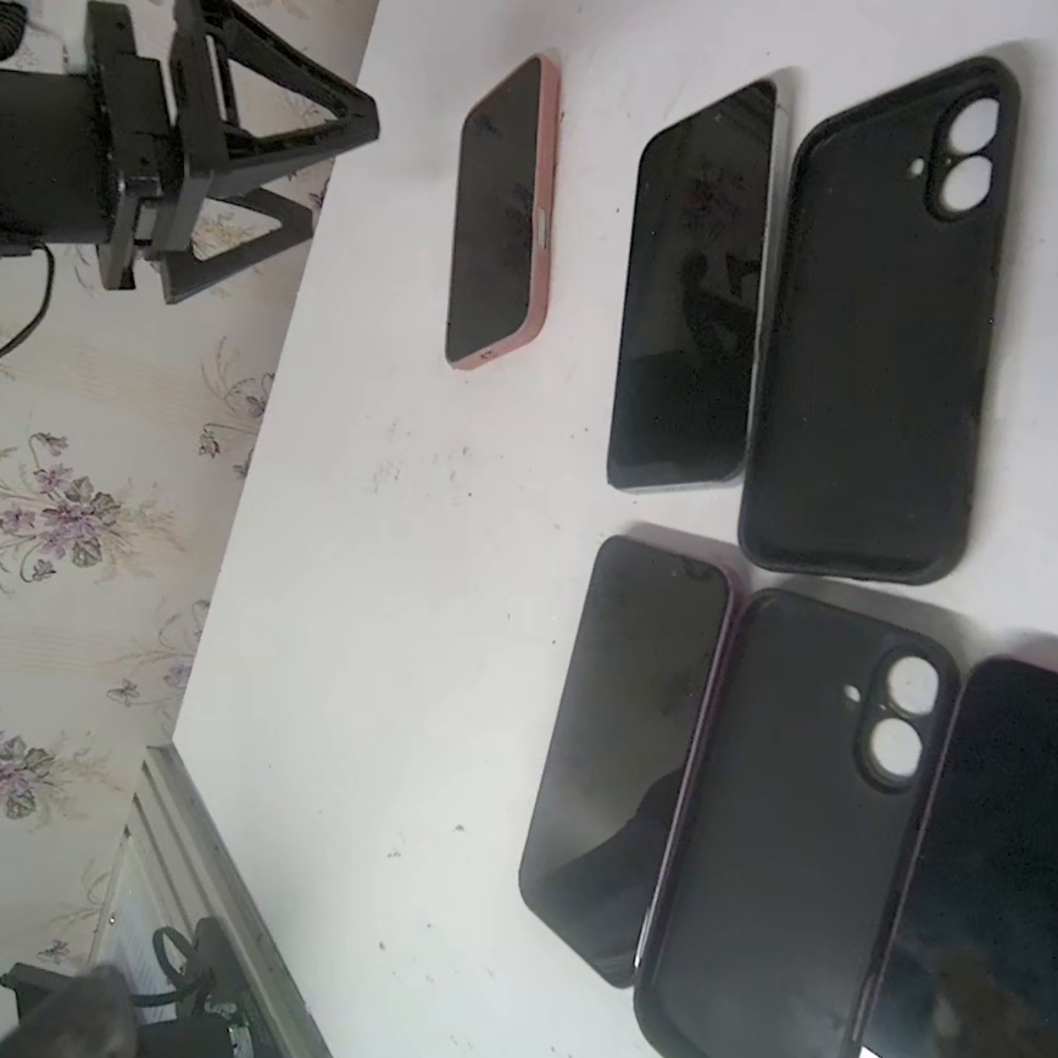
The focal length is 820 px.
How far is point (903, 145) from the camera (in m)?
0.271
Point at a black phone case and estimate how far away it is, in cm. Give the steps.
Position in the image: (859, 490)
Opposite edges: (847, 576), (909, 86)
Size in the image = √((909 - 847)² + (576 - 86)²) = 494 px
True size ≈ 15.4 cm
Distance = focal length × true size / size in the image = 820 × 15.4 / 494 = 25.6 cm
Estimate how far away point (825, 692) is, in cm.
25.7
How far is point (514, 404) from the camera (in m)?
0.414
